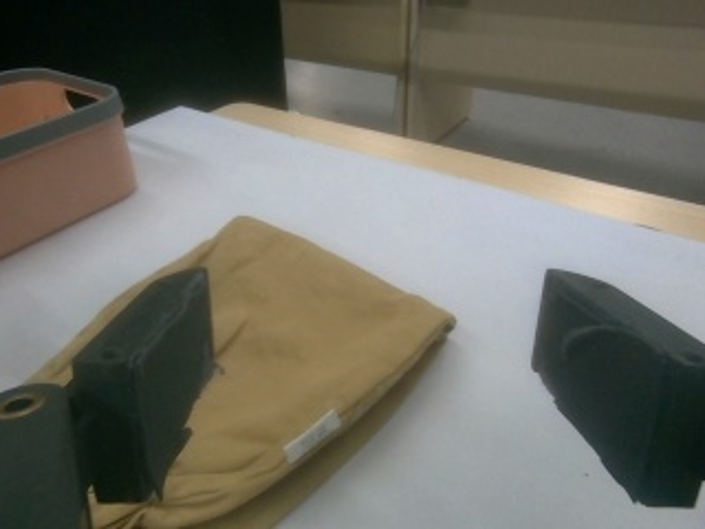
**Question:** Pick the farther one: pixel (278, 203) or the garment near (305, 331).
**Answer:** Pixel (278, 203).

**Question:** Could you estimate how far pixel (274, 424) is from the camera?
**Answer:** 21.5 cm.

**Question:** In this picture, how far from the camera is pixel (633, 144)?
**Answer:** 205.3 cm.

